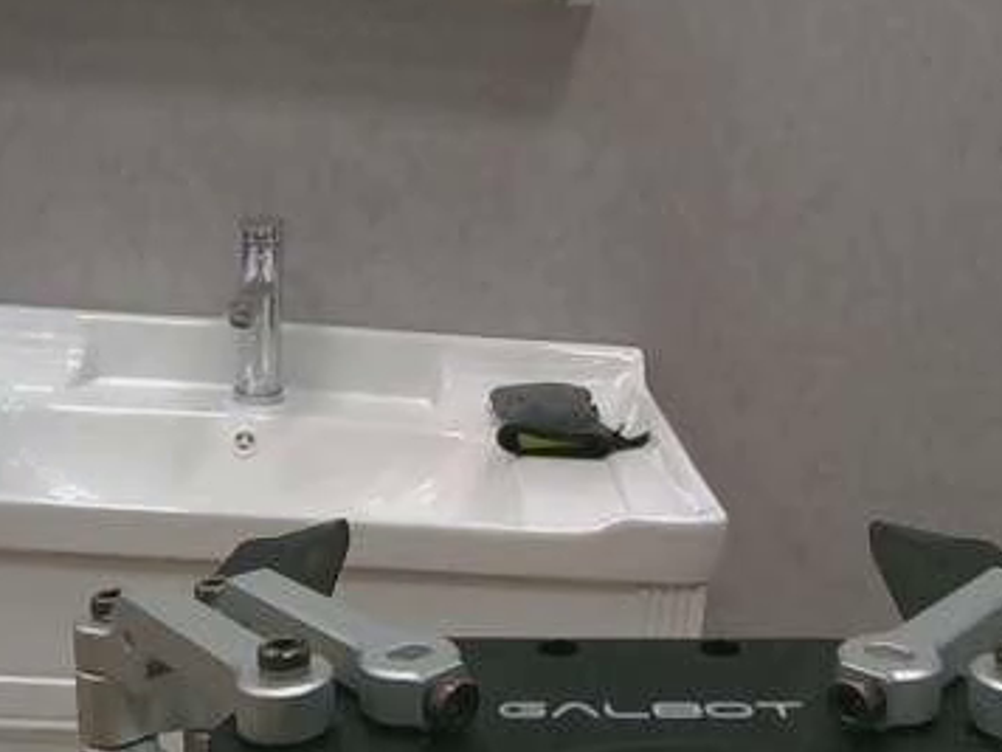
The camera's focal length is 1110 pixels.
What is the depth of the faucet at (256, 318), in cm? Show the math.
Real size ≈ 19.1 cm
Edge pixels: (256, 218), (256, 404)
Size in pixels = 404 - 218 = 186 px
Distance = focal length * real size / size in pixels = 1110 * 19.1 / 186 = 114.0 cm
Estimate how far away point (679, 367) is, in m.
1.225
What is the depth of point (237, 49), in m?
1.137
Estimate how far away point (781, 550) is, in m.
1.266
